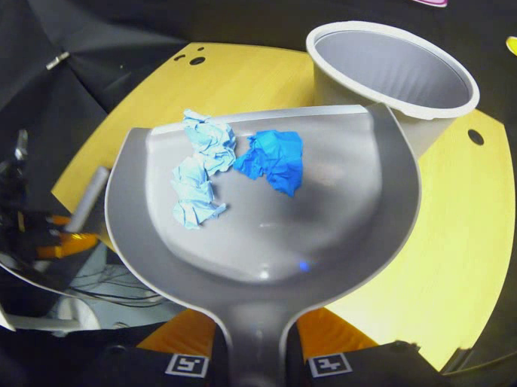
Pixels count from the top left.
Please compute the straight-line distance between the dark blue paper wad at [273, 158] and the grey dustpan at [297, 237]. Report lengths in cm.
I get 6.1 centimeters.
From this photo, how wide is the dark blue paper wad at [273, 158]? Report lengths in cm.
Around 4.3 centimeters, I'd say.
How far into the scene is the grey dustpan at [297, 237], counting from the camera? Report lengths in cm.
Roughly 14.6 centimeters from the viewpoint.
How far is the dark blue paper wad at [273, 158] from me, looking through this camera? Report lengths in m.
I'd estimate 0.161 meters.
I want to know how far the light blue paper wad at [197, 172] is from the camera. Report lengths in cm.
I'd estimate 16.6 centimeters.
